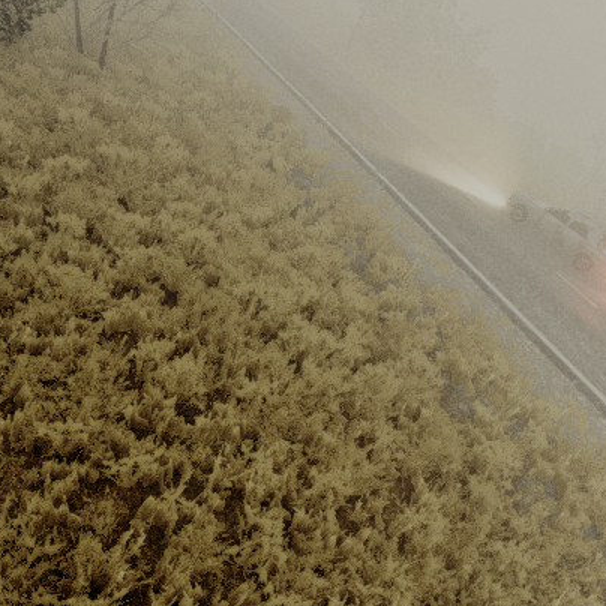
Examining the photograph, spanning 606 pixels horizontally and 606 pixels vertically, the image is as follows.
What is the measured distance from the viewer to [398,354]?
306 inches

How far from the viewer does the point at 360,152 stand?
14975 millimetres

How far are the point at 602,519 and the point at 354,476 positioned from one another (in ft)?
13.1

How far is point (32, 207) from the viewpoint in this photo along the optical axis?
6.91 meters

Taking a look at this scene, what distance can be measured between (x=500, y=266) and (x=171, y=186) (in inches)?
321

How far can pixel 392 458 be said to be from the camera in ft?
19.8

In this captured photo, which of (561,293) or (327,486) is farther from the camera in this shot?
(561,293)

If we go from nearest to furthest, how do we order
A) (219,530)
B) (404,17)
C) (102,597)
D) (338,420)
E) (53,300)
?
(102,597), (219,530), (53,300), (338,420), (404,17)

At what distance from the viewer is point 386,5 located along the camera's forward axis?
32319 mm

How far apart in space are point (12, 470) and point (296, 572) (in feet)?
8.74

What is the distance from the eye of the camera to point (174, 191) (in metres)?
8.93

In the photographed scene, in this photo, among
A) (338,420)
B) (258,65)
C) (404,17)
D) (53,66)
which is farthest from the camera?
(404,17)

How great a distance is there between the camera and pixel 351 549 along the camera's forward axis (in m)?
4.97

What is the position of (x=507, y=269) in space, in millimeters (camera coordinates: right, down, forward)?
(5350, -903, 11969)

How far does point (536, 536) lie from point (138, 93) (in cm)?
1186

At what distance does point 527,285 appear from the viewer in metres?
11.6

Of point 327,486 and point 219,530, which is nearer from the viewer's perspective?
point 219,530

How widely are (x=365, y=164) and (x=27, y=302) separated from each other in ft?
34.9

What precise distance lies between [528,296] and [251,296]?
7421 mm

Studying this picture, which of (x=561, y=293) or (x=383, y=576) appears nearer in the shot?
(x=383, y=576)

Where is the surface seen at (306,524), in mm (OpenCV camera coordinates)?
(70, 2180, 5067)
